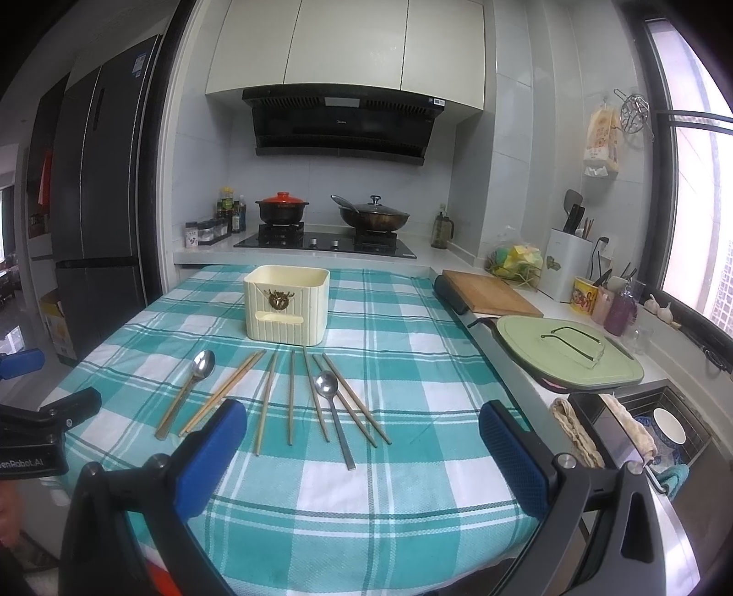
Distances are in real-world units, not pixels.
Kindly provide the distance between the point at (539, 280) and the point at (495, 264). It comes to 19.1 cm.
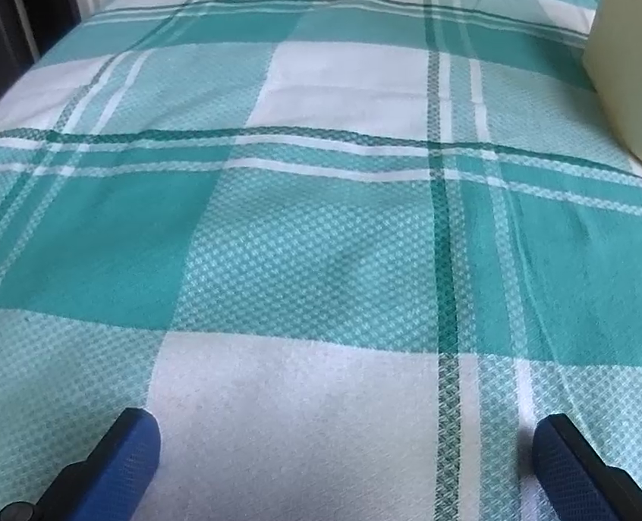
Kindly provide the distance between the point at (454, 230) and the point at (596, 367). It comes to 6.4 cm.
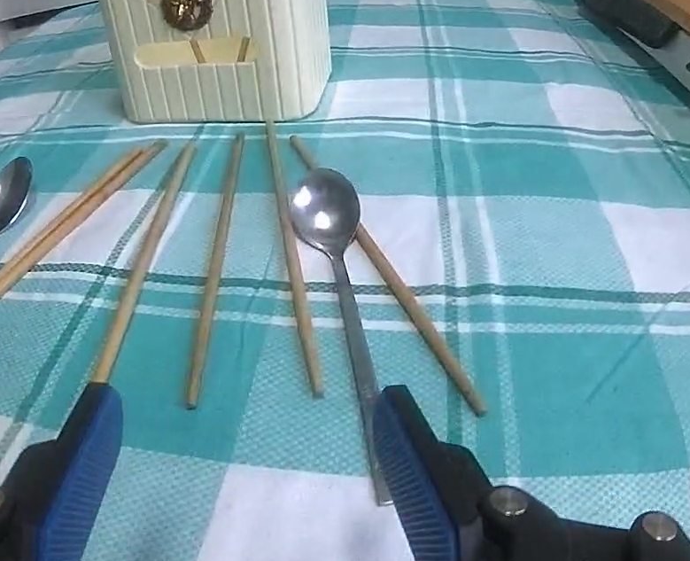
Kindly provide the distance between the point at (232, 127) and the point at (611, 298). It comes to 28.2 cm.
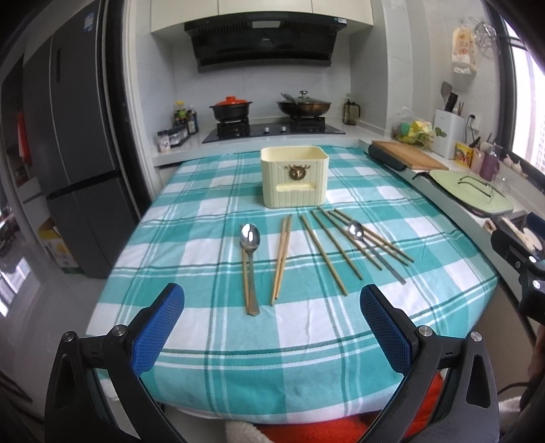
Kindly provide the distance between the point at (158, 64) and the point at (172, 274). It comes to 121.0 cm.
